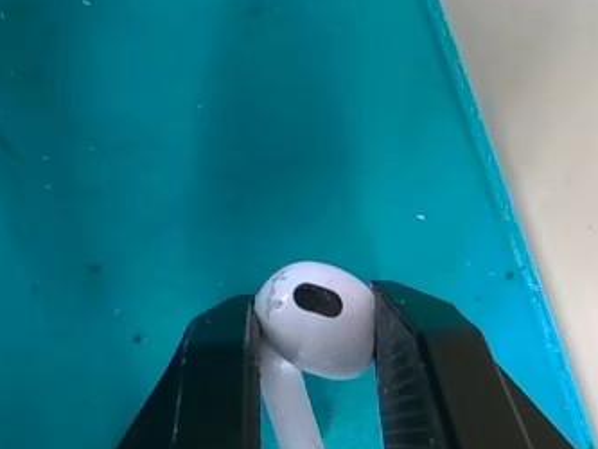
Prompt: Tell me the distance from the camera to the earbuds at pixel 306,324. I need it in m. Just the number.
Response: 0.096

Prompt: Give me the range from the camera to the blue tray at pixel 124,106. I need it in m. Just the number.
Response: 0.127

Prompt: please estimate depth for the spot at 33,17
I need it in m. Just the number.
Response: 0.126

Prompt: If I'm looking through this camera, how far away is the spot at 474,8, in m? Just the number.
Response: 0.128

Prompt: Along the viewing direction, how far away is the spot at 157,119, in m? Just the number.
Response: 0.127

